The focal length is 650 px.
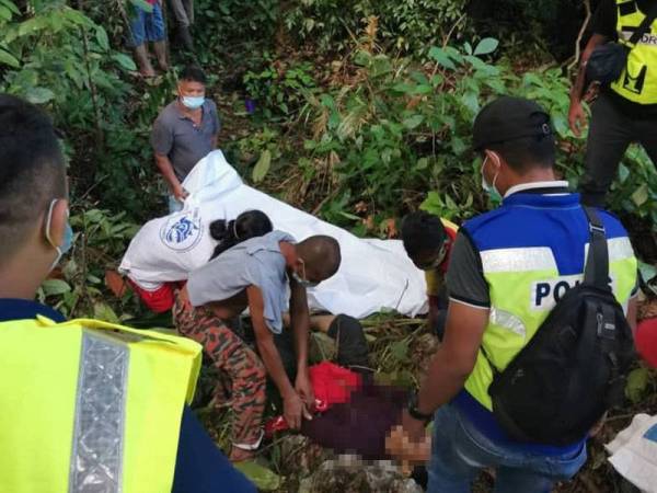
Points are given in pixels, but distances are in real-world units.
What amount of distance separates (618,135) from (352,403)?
5.66ft

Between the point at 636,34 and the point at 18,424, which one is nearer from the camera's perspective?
the point at 18,424

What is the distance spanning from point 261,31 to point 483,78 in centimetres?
394

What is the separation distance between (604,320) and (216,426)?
79.2 inches

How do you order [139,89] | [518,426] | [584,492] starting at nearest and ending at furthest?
[518,426]
[584,492]
[139,89]

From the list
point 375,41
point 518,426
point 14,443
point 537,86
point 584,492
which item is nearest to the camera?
point 14,443

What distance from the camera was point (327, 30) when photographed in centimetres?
692

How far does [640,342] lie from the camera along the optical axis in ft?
6.12

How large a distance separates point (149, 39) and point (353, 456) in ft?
15.9

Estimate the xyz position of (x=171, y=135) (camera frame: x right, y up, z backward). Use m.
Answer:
(-0.96, 0.68, -3.96)

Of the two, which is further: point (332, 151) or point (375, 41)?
point (375, 41)

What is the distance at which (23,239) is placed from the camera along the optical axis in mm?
993

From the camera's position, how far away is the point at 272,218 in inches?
153

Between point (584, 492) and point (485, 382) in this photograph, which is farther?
point (584, 492)

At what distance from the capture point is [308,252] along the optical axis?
2709 millimetres

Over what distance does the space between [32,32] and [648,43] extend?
2.90 meters

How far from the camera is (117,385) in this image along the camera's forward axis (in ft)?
2.59

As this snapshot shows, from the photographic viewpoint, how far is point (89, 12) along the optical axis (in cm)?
513

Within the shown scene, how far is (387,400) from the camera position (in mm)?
3002

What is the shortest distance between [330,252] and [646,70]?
151cm

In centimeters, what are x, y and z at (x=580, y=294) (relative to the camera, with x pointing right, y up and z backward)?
(61, -12, -157)

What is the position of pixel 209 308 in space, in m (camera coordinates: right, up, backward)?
(-0.53, -0.27, -2.88)

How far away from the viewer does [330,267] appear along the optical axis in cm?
271
